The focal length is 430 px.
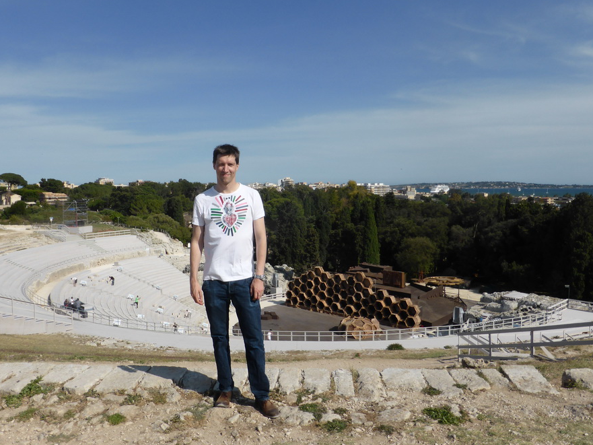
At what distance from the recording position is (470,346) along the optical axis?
878 cm

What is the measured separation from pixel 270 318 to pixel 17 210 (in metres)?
41.4

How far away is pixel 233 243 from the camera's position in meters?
3.78

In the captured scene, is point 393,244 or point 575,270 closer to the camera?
point 575,270

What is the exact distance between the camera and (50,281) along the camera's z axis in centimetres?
2347

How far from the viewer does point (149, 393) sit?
4309 millimetres

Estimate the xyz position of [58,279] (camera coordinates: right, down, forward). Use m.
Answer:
(-13.59, 3.28, 24.34)

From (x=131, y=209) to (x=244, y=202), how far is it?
66.0 meters

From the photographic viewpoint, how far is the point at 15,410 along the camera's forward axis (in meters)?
4.00

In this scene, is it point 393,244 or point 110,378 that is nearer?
point 110,378

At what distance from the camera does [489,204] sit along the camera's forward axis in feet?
163

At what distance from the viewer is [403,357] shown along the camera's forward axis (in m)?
9.10

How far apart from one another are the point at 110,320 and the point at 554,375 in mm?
15832

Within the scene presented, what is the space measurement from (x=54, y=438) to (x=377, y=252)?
40933 millimetres

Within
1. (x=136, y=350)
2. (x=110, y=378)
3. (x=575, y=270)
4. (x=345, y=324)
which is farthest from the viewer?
(x=575, y=270)

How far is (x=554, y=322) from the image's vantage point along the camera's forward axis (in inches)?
748

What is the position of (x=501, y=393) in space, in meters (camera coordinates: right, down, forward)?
(2.12, 1.77, 4.55)

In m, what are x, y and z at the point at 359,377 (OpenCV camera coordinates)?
(0.72, 1.79, 5.03)

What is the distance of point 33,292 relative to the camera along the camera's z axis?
65.6 ft

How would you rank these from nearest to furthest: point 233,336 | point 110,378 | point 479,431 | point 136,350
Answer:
1. point 479,431
2. point 110,378
3. point 136,350
4. point 233,336

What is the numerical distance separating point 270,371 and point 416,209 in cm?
5302

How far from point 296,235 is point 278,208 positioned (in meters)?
14.5

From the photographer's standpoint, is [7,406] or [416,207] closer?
[7,406]
